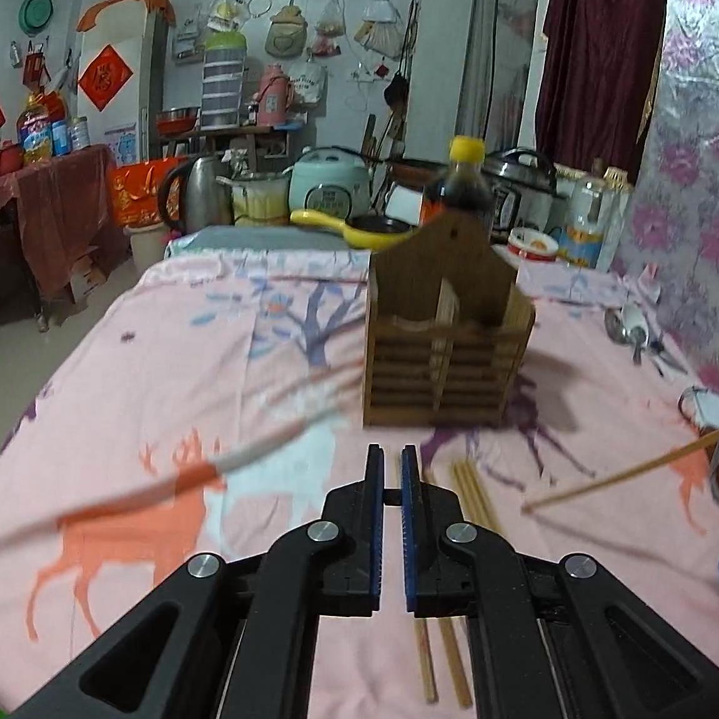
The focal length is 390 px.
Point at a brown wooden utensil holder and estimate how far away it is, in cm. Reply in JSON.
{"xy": [447, 335], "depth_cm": 32.3}
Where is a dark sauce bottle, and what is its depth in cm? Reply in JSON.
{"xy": [463, 182], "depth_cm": 33.3}
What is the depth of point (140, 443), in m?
0.30
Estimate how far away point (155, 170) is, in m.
1.51
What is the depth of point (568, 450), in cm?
36.3
